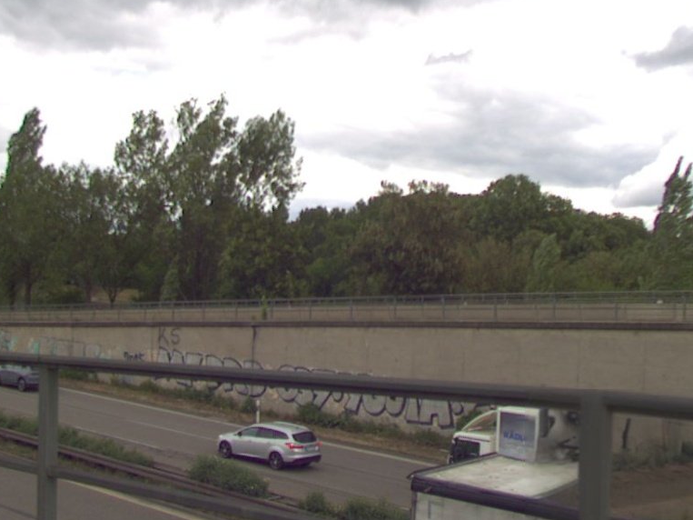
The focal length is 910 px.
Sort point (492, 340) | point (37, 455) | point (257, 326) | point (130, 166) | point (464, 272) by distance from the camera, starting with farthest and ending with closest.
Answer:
point (130, 166)
point (464, 272)
point (257, 326)
point (492, 340)
point (37, 455)

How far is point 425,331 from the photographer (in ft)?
130

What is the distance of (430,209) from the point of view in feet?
169

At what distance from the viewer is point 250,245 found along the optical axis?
195 ft

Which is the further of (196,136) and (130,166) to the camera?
(130,166)

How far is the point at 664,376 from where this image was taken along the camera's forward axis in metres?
33.5

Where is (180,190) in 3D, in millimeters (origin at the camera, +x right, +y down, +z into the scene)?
(-13451, -5467, 72243)

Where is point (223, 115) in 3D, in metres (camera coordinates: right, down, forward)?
(-9.58, -10.94, 69.94)

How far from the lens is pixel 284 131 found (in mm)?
70940

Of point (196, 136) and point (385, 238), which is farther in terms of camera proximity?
point (196, 136)

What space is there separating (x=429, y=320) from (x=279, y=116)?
31190 millimetres

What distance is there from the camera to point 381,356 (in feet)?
134

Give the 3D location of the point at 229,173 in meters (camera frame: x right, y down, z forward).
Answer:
(-9.09, -6.45, 69.07)

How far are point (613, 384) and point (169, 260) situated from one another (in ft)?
131

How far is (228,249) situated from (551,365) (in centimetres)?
3016

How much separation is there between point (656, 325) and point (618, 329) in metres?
6.52

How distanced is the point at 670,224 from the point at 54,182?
45144mm

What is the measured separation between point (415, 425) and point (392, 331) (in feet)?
13.6

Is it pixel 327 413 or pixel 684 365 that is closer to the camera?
pixel 684 365

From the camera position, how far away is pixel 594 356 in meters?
35.1

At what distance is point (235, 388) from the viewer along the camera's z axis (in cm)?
4651

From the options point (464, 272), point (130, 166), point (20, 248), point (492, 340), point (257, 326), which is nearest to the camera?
point (492, 340)

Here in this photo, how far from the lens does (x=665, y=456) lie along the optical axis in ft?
79.3
